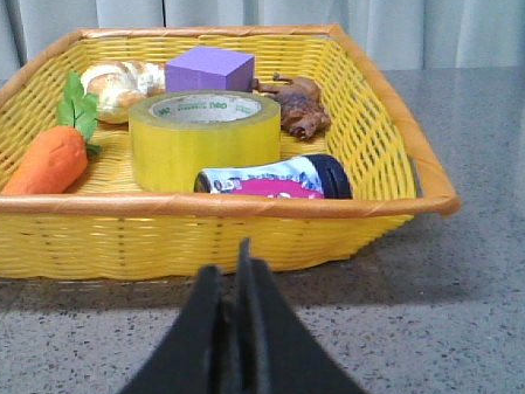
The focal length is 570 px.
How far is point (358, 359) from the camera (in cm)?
25.1
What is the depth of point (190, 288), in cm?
30.4
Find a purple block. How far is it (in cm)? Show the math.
Location: (209, 67)
Endpoints: (165, 68), (254, 68)
Apparent size = 254 - 165 = 89 px
Real size: about 7.9 cm
Depth = focal length * real size / apparent size = 570 * 7.9 / 89 = 50.6 cm
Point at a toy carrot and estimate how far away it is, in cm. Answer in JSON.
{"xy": [48, 159], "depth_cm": 38.6}
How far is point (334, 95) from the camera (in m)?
0.508
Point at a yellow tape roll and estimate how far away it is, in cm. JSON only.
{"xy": [205, 138], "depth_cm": 37.0}
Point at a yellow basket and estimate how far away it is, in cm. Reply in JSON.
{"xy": [146, 228], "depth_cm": 26.6}
